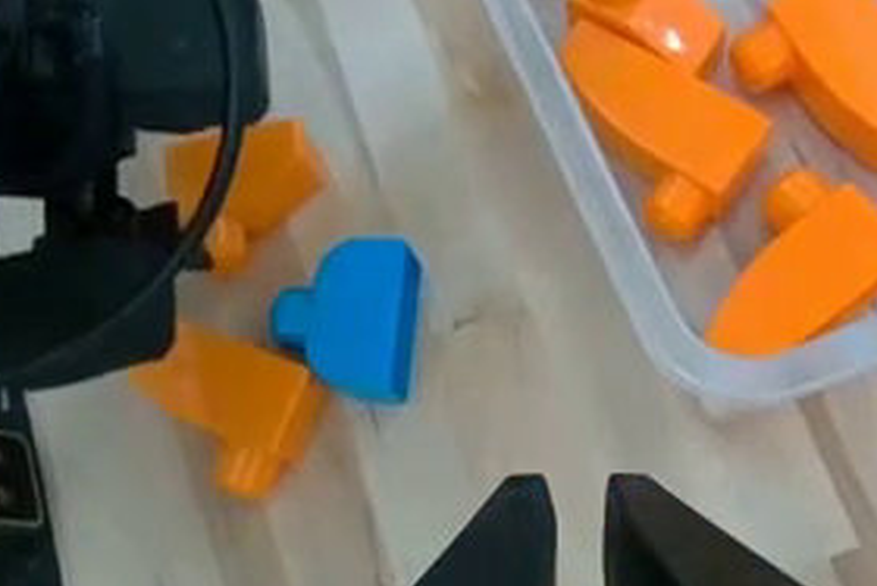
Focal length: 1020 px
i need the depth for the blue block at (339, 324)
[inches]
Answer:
16.4in from the camera.
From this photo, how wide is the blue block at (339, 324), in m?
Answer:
0.061m, roughly.
